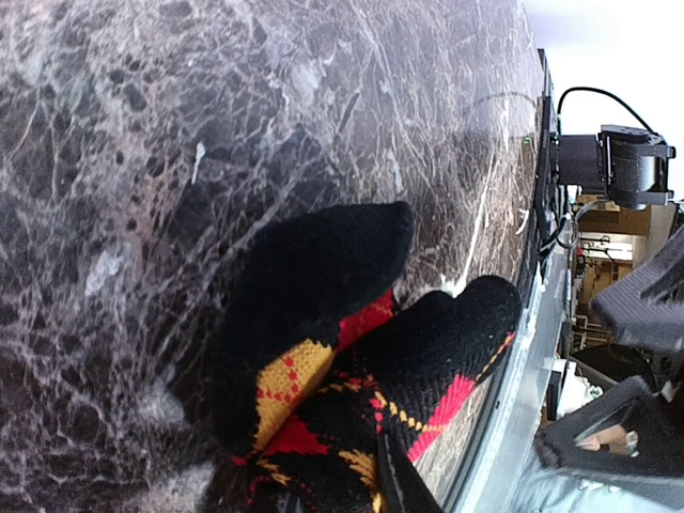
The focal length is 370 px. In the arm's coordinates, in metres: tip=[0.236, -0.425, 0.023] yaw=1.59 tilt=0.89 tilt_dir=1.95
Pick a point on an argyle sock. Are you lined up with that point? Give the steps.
Argyle sock: pixel (402, 382)
Spot straight below the gripper: (308, 435)
Offset right in the picture: about 0.009 m
Offset up in the picture: about 0.023 m
Picture right, in the arm's axes = (cos(yaw), sin(yaw)) = (cos(1.59), sin(1.59)) = (-0.019, 1.000)
Picture up, in the arm's axes = (-sin(yaw), cos(yaw)) = (-1.000, -0.019)
Move = offset right * picture right + offset up * picture up = 0.009 * (-0.019, 1.000) + 0.023 * (-1.000, -0.019) = (-0.023, 0.009) m
Target = tip + move = (0.236, -0.425) + (-0.023, 0.009) = (0.213, -0.416) m
Length of the move = sqrt((-0.023)^2 + 0.009^2) = 0.025 m
Lined up (within 0.02 m)? 0.025 >= 0.02, so no
